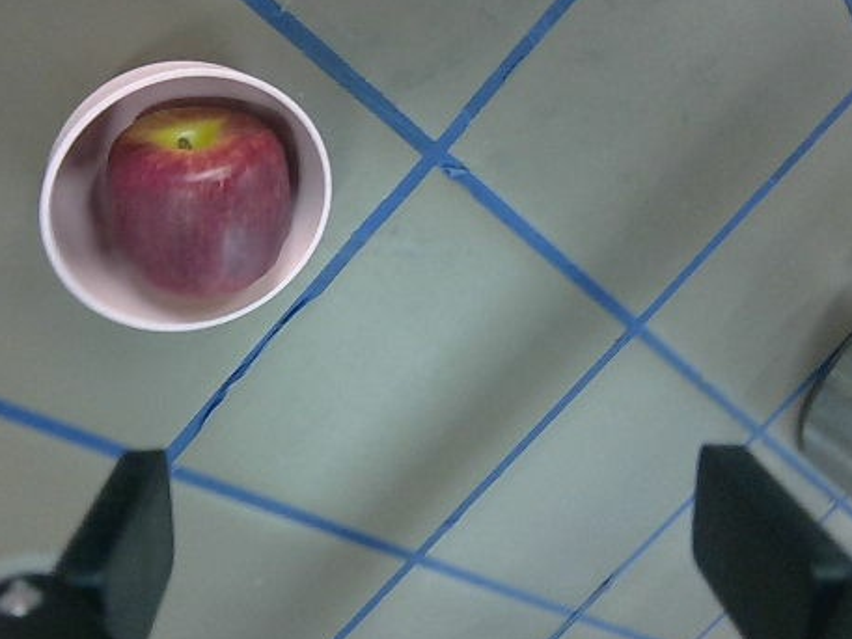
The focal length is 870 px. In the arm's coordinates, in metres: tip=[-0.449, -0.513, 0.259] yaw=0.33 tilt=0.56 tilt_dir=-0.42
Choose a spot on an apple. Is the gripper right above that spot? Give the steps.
Apple: pixel (198, 185)
Where the gripper would land: (137, 35)
Error right in the image ≈ 0.004 m
Error up in the image ≈ -0.041 m
Image right, in the arm's axes = (cos(yaw), sin(yaw)) = (cos(0.33), sin(0.33)) = (0.946, 0.324)
Image up, in the arm's axes = (-sin(yaw), cos(yaw)) = (-0.324, 0.946)
Move = error right × image right + error up × image up = 0.004 × (0.946, 0.324) + (-0.041) × (-0.324, 0.946) = (0.017, -0.037) m
New position = tip + move = (-0.449, -0.513) + (0.017, -0.037) = (-0.432, -0.550) m
Length of the move = √(0.017² + (-0.037)²) = 0.041 m
Lined up (within 0.02 m)? 0.041 ≥ 0.02, so no
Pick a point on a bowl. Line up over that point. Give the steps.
Bowl: pixel (99, 278)
Where the gripper would land: (137, 35)
Error right in the image ≈ -0.038 m
Error up in the image ≈ -0.087 m
Image right, in the arm's axes = (cos(yaw), sin(yaw)) = (cos(0.33), sin(0.33)) = (0.946, 0.324)
Image up, in the arm's axes = (-sin(yaw), cos(yaw)) = (-0.324, 0.946)
Move = error right × image right + error up × image up = -0.038 × (0.946, 0.324) + (-0.087) × (-0.324, 0.946) = (-0.008, -0.095) m
New position = tip + move = (-0.449, -0.513) + (-0.008, -0.095) = (-0.457, -0.608) m
Length of the move = √((-0.008)² + (-0.095)²) = 0.095 m
Lined up before moving (within 0.02 m)? 0.095 ≥ 0.02, so no
